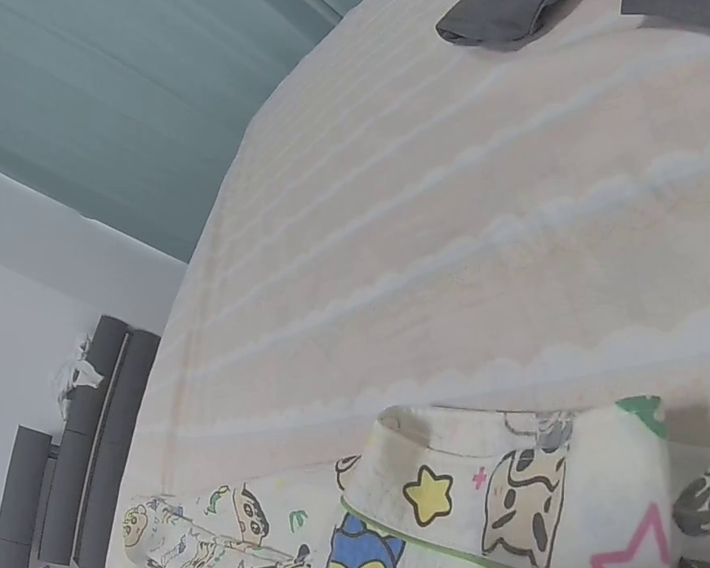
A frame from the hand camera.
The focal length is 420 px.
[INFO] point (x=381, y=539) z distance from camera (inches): 5.7
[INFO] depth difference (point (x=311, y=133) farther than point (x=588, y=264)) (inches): 19.1
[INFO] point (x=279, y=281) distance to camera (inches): 17.0
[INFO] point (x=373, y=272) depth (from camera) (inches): 11.4
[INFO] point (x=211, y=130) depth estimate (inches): 69.3
